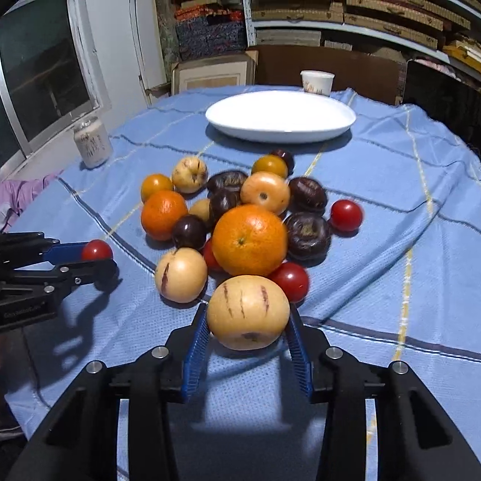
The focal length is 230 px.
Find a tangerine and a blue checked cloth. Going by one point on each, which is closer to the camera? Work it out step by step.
Tangerine: pixel (249, 238), depth ≈ 12.8 cm
Blue checked cloth: pixel (430, 286), depth ≈ 15.1 cm
Depths: 12.8 < 15.1
Closer: tangerine
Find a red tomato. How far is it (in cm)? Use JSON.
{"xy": [346, 212], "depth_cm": 18.3}
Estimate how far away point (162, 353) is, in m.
0.07
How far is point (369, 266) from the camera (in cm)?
15.4
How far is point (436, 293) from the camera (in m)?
0.15
